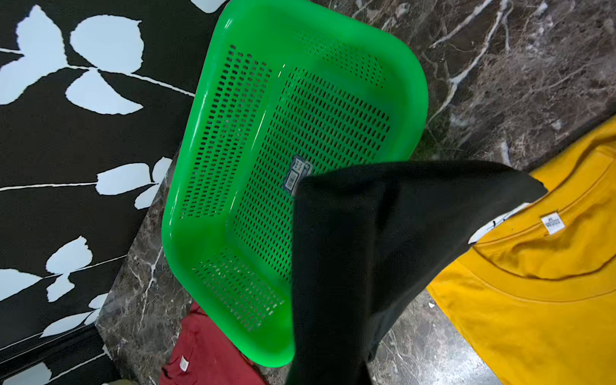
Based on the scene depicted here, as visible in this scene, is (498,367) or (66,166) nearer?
(498,367)

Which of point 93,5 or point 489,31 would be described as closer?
point 489,31

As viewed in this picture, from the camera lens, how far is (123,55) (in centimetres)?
36.5

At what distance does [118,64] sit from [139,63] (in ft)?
0.083

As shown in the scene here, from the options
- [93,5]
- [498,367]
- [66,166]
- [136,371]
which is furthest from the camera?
[136,371]

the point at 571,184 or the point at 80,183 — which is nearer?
the point at 571,184

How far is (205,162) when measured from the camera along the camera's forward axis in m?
0.382

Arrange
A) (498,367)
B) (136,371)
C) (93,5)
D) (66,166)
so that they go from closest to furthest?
(498,367)
(93,5)
(66,166)
(136,371)

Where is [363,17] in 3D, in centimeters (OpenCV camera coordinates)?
(7.1, -20.5, 31.6)

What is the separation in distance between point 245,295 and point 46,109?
1.153 feet

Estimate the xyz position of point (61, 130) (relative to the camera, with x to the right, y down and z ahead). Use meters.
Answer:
(-0.346, -0.081, 0.386)

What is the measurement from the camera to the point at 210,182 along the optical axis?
0.406 metres

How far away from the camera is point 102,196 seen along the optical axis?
51.1cm

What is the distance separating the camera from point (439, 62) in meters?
0.277

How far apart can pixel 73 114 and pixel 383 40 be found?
1.396 ft

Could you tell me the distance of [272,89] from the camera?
15.25 inches

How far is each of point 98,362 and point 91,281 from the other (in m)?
0.247

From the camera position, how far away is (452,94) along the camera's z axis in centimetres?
27.4

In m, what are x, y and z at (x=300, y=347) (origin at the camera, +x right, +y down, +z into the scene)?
(-0.002, 0.036, 0.064)

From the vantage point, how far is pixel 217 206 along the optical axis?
0.439 m

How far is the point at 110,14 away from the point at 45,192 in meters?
0.288

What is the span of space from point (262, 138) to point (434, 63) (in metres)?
0.256

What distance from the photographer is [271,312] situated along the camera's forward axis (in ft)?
1.258
